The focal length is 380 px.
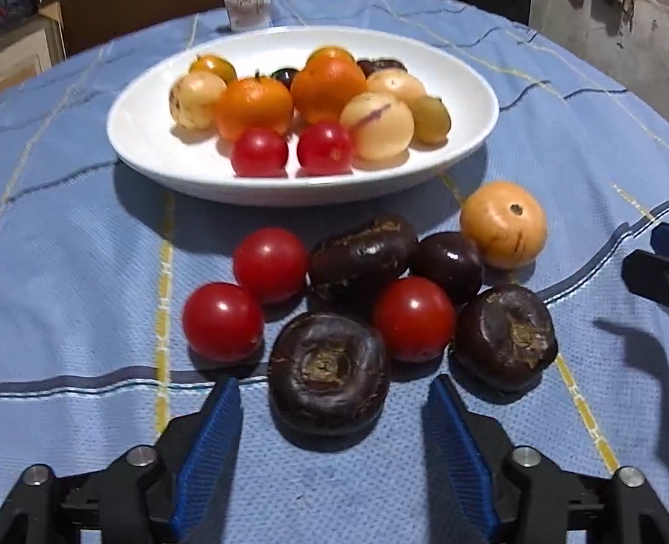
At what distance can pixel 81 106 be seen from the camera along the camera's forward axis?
306 millimetres

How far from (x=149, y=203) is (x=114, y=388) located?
111 millimetres

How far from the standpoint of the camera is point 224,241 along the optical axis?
178mm

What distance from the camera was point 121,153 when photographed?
0.541 feet

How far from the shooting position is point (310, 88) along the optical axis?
0.20 m

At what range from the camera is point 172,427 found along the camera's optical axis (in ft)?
0.28

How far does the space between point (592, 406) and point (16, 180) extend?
407 millimetres

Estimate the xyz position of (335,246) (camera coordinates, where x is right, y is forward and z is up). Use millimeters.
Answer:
(0, 130, 9)

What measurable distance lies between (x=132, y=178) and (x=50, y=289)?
9.0cm

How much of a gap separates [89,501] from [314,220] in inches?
6.05

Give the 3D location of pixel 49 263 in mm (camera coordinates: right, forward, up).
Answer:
(-160, 169, 7)

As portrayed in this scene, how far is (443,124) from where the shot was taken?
0.20 m

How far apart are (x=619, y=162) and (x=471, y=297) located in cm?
22.8

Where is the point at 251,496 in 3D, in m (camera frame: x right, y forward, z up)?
(-0.027, 0.106, -0.072)

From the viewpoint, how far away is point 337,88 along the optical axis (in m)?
0.20

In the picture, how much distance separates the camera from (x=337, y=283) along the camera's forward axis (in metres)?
0.13

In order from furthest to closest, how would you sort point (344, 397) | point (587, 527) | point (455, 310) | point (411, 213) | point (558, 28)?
point (558, 28), point (411, 213), point (455, 310), point (344, 397), point (587, 527)

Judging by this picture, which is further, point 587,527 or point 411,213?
point 411,213

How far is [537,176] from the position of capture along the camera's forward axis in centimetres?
21.7

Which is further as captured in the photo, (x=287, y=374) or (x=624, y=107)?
(x=624, y=107)

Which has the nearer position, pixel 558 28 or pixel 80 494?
pixel 80 494

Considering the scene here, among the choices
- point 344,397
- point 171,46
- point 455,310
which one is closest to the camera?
point 344,397

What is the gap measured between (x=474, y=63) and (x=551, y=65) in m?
0.11
